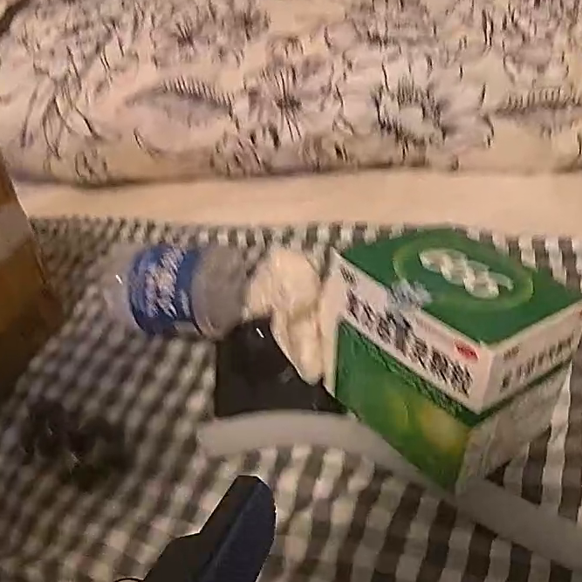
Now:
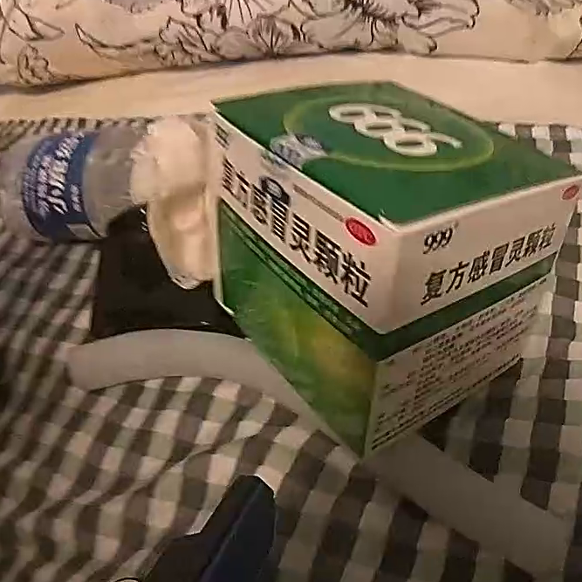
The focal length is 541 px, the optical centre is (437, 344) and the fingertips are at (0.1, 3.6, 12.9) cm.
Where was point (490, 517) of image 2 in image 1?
[538, 532]
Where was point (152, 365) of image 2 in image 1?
[269, 438]
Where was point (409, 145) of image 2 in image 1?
[481, 287]
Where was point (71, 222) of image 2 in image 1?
[177, 322]
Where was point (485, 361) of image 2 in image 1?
[529, 426]
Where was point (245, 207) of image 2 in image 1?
[370, 329]
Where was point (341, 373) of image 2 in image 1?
[444, 439]
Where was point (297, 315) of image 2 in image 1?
[410, 401]
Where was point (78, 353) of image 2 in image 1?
[205, 429]
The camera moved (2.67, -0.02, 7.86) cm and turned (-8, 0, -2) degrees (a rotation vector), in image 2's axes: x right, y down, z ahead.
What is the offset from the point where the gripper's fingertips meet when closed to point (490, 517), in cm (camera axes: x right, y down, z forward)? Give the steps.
Same point in image 1: (538, 532)
Lens distortion: too large to triangulate
Depth ≈ 16.0 cm
Right of the camera ≈ 1.6 cm
Down from the camera ≈ 5.3 cm
From the fingertips = (right, down, depth) - fingertips = (1.6, 5.3, 16.0) - (0.1, 3.6, 12.9) = (1.5, 1.7, 3.1) cm
Between the fingers? no
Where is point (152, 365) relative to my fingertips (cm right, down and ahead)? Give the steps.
Same point in image 1: (269, 438)
Lens distortion: too large to triangulate
Depth ≈ 19.8 cm
Right of the camera ≈ -11.6 cm
Down from the camera ≈ 0.8 cm
From the fingertips = (right, down, depth) - fingertips = (-11.6, 0.8, 19.8) - (0.1, 3.6, 12.9) = (-11.7, -2.8, 6.9) cm
Between the fingers? no
